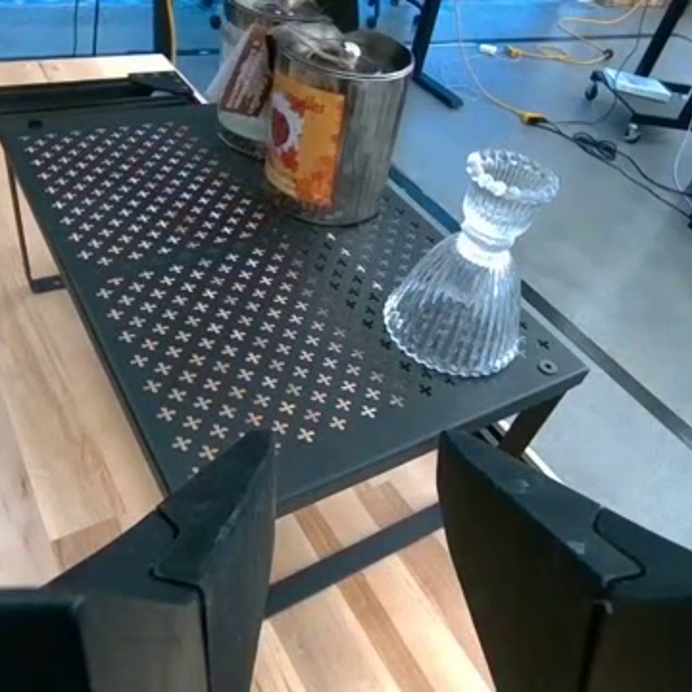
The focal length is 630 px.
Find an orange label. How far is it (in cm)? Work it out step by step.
Pixel: (306, 108)
Opposite edges: (297, 198), (309, 87)
Apparent size = sqrt((309 - 297)^2 + (198 - 87)^2) = 112 px
Physical size ≈ 6.1 cm
Distance = focal length * physical size / apparent size = 630 * 6.1 / 112 = 34.3 cm
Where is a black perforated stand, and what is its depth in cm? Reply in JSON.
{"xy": [229, 295], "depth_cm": 30.9}
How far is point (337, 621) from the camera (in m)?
0.34
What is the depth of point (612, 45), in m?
3.88
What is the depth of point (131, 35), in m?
2.87
